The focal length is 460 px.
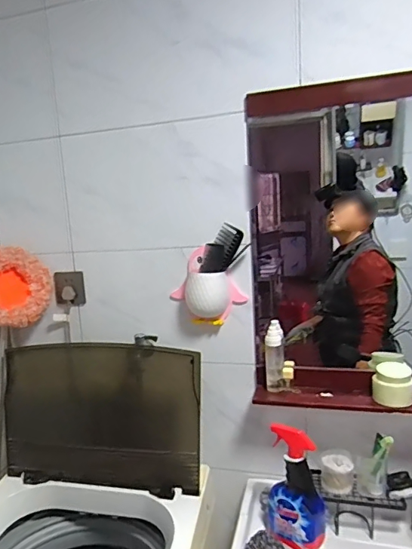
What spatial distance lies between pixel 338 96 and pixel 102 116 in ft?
1.85

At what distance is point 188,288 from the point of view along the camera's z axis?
1.14 metres

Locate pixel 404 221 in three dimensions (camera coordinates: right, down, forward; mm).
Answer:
(1068, -283, 2633)

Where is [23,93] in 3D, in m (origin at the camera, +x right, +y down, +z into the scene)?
(-0.476, -0.470, 1.197)

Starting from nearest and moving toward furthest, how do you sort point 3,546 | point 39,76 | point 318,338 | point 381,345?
1. point 3,546
2. point 39,76
3. point 381,345
4. point 318,338

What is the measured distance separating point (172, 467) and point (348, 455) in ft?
1.38

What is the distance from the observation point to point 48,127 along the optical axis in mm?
1208

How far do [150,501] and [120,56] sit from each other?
1071mm

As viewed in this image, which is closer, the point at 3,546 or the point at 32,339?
the point at 3,546

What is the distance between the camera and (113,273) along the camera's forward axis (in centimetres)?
123.3

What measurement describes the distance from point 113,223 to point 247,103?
1.469ft

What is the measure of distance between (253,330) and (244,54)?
0.65 metres

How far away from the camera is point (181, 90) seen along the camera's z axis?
1143 mm

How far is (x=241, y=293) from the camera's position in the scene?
1151mm

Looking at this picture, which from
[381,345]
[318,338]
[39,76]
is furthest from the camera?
[318,338]

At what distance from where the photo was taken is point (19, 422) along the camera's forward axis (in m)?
1.21

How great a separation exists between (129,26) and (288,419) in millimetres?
1048

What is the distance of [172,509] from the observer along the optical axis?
1.02 metres

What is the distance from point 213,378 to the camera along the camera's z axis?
1227 millimetres

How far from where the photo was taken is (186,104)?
1154 millimetres

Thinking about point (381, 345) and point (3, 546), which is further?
point (381, 345)

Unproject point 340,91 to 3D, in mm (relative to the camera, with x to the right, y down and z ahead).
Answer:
(291, -398, 1065)
